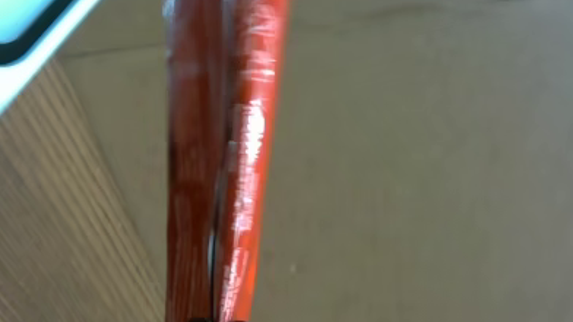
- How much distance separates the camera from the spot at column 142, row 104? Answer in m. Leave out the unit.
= 0.288
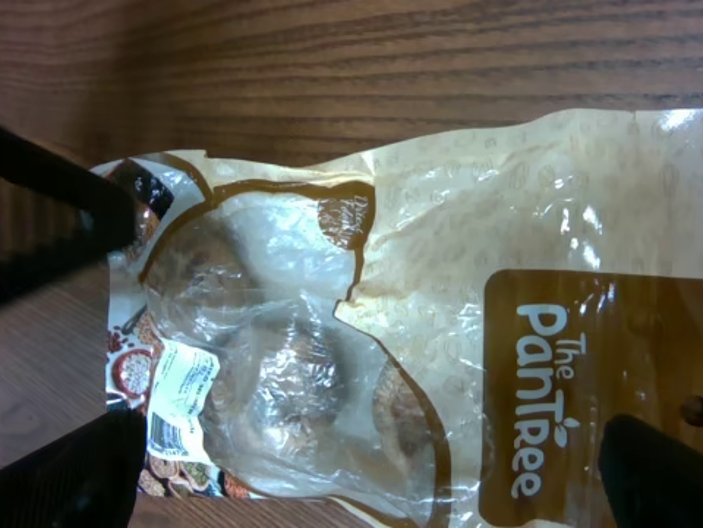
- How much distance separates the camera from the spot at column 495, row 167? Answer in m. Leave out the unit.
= 0.143
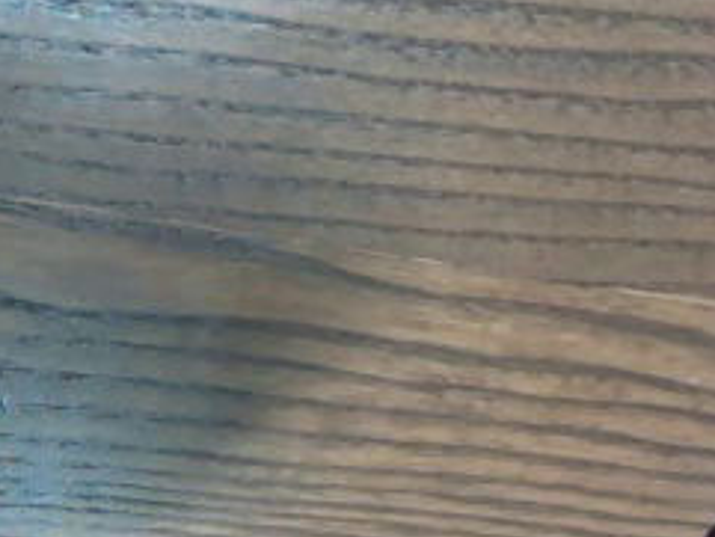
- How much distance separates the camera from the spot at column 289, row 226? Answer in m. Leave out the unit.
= 0.139
